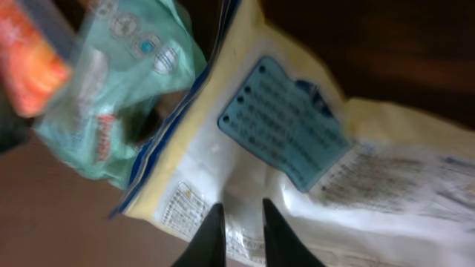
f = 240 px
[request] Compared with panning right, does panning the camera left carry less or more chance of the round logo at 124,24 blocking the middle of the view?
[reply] More
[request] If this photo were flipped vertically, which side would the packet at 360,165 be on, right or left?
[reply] Right
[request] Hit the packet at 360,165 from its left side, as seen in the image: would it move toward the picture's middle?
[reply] No
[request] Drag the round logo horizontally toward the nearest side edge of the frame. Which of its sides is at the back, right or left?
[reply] Right
